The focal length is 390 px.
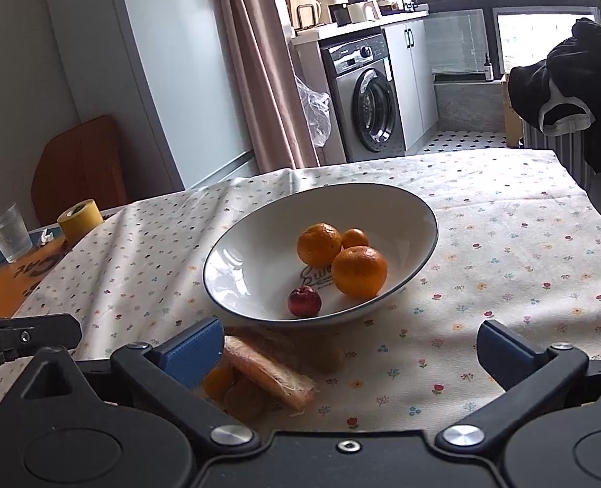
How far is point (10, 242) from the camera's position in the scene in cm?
64.0

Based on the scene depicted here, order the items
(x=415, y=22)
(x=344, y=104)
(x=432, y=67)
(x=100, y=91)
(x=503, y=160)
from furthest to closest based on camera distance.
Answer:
(x=432, y=67) > (x=415, y=22) > (x=344, y=104) > (x=100, y=91) > (x=503, y=160)

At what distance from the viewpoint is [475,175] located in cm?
43.9

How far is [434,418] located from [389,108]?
2022 mm

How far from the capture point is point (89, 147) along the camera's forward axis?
44.41 inches

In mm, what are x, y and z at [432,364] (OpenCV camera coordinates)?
(84, 79, 238)

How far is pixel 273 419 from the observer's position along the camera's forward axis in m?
0.23

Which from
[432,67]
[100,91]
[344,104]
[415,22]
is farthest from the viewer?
[432,67]

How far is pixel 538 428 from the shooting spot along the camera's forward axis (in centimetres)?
5.1

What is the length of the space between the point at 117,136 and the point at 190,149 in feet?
0.88

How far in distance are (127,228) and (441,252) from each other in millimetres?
451

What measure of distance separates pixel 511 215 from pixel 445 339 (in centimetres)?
16.8

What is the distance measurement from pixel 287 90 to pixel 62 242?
0.96 meters

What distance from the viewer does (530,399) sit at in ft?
0.20

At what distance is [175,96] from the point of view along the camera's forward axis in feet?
3.47

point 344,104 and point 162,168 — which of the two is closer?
point 162,168

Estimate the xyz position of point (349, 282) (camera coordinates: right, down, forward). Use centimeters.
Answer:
(3.6, 2.9, 29.1)

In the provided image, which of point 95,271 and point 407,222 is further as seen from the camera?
point 95,271

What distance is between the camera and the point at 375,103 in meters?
1.90

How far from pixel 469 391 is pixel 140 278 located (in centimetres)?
37.0

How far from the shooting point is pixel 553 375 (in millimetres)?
68

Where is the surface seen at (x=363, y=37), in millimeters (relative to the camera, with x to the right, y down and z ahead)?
(294, -1034, 1765)

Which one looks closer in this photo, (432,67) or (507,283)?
(507,283)
